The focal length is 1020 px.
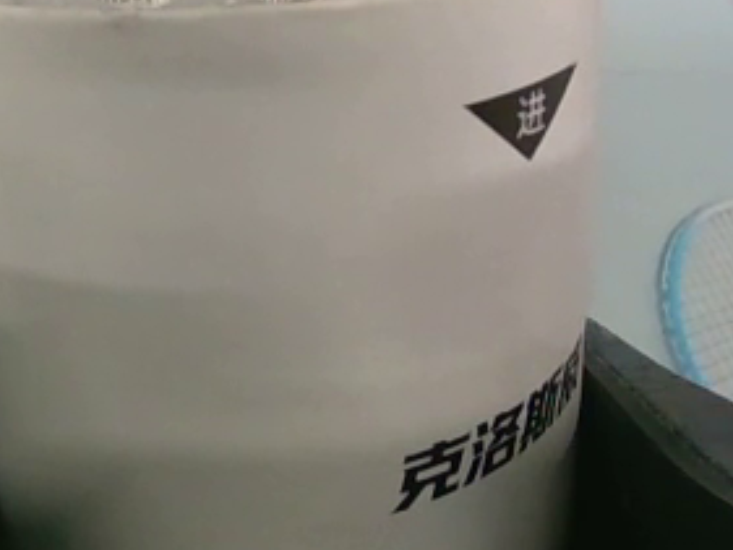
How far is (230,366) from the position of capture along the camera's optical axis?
0.077 meters

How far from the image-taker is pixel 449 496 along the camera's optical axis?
90 millimetres

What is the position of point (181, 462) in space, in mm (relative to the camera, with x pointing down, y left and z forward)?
(15, 15, 81)

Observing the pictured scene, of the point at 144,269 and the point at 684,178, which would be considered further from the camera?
the point at 684,178

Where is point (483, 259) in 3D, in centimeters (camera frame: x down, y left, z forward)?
(-0.1, -0.9, 8.2)

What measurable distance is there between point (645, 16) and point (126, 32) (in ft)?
2.179

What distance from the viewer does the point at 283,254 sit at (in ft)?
0.240

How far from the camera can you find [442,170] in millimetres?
75

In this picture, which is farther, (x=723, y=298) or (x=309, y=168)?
(x=723, y=298)

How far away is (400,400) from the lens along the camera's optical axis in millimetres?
83

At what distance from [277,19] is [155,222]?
1.7cm

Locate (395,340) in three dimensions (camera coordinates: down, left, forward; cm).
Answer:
(0.5, -0.2, 8.0)

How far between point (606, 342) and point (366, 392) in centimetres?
4.9

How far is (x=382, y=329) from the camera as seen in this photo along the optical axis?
0.259 ft

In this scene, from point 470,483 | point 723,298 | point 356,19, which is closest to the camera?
point 356,19

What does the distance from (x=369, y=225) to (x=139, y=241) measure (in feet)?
0.054

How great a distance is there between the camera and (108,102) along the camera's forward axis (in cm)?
6.8

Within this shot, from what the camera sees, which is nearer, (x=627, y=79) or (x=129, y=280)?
(x=129, y=280)

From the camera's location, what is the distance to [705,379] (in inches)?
21.59

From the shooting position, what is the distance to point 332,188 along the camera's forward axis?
0.236 ft

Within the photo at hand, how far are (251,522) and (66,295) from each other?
24mm

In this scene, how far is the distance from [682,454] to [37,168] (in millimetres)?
58

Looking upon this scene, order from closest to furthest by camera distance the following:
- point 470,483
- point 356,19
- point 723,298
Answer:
point 356,19 < point 470,483 < point 723,298
